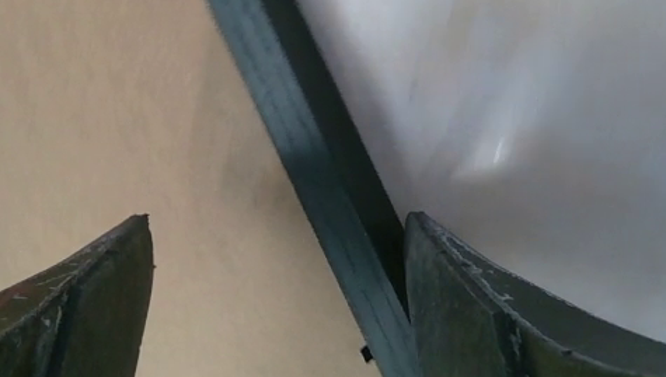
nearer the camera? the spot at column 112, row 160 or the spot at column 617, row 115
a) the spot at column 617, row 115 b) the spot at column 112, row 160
a)
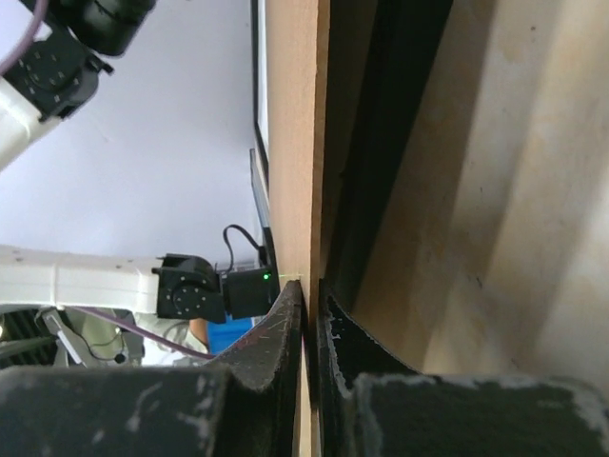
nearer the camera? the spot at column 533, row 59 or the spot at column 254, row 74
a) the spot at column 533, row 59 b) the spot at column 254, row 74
a)
